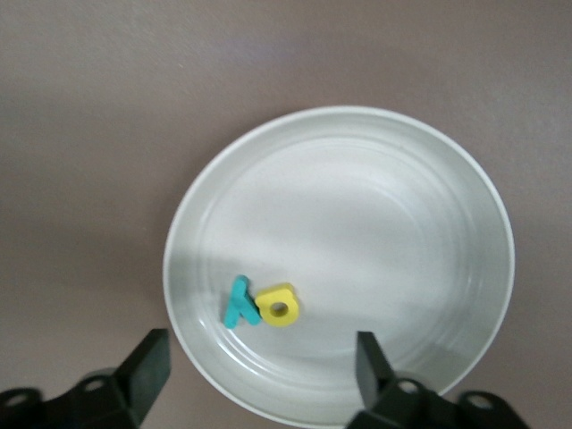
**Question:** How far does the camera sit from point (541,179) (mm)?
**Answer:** 207 mm

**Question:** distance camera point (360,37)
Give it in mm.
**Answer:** 188 mm

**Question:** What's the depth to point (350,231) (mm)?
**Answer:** 211 mm

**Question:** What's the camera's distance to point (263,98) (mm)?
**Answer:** 195 mm

